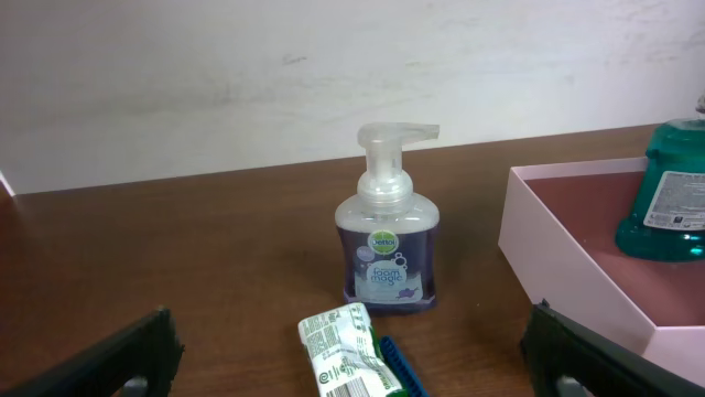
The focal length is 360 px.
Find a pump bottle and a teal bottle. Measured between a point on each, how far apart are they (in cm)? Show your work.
Pump bottle: pixel (388, 215), depth ≈ 26.4 cm
Teal bottle: pixel (662, 229), depth ≈ 32.1 cm
Offset in the image plane ≈ 25.5 cm
Depth offset = 32.1 - 26.4 = 5.7 cm
Straight-line distance = √(offset in the image plane² + depth offset²) = √(25.5² + 5.7²) = 26.1 cm
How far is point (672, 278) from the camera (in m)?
0.321
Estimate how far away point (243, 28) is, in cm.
52.2
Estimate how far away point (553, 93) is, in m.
0.604
